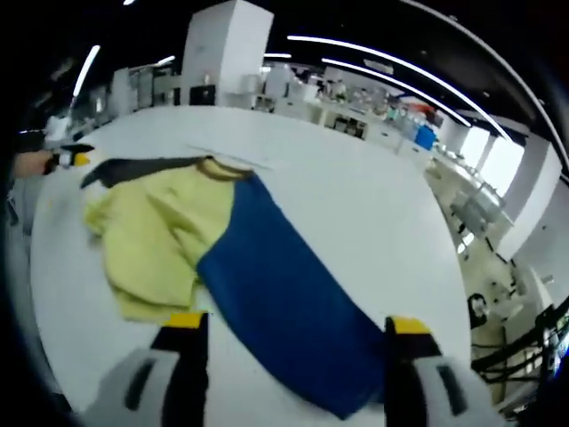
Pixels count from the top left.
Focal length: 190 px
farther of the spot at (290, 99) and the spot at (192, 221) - the spot at (290, 99)
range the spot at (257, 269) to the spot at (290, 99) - 232 centimetres
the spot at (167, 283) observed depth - 17 centimetres
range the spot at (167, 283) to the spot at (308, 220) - 22 centimetres
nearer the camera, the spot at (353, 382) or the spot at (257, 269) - the spot at (353, 382)
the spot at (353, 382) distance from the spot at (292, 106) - 243 centimetres
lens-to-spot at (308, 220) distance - 29 centimetres
